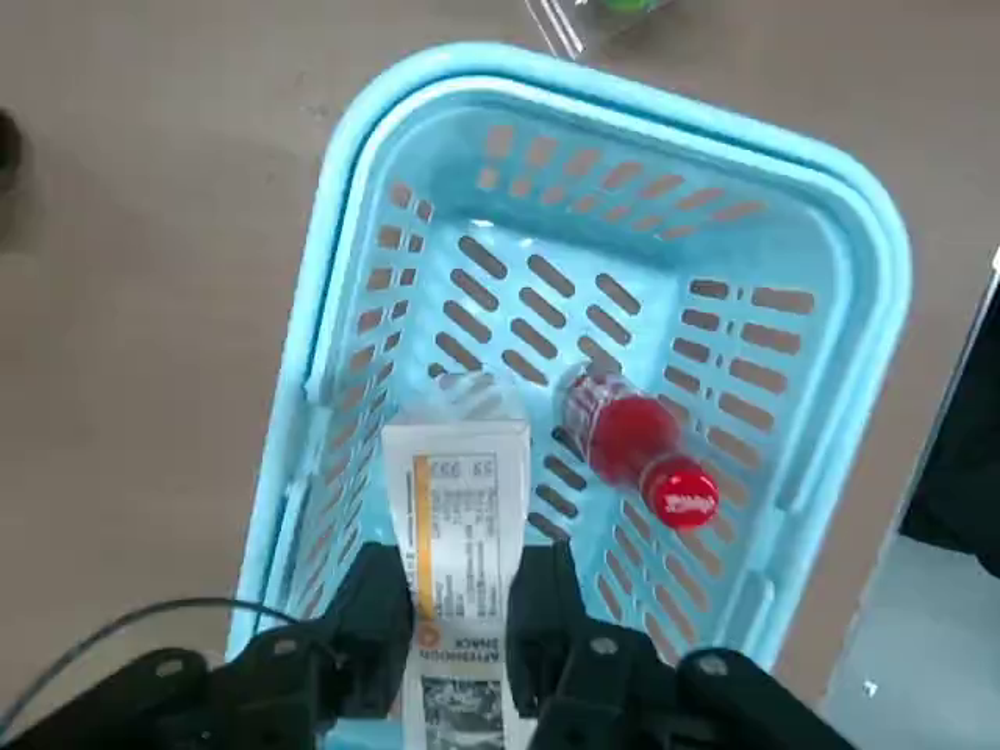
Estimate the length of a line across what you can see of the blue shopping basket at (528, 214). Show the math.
True size ≈ 23.1 cm
Edge pixels: (294, 308), (862, 428)
Size in the image = √((862 − 294)² + (428 − 308)²) = 581 px
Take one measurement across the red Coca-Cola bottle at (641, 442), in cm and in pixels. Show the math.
True size ≈ 4.5 cm
Edge pixels: (605, 480), (670, 414)
Size in the image = √((670 − 605)² + (480 − 414)²) = 93 px
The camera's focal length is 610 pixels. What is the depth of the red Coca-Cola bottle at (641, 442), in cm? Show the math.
Distance from the camera = focal length × true size / size in the image = 610 × 4.5 / 93 = 29.5 cm
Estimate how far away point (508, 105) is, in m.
0.22
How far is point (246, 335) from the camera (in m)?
0.40
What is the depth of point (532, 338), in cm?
41.1
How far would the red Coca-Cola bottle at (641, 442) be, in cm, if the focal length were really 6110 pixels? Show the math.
Distance from the camera = focal length × true size / size in the image = 6110 × 4.5 / 93 = 295.6 cm
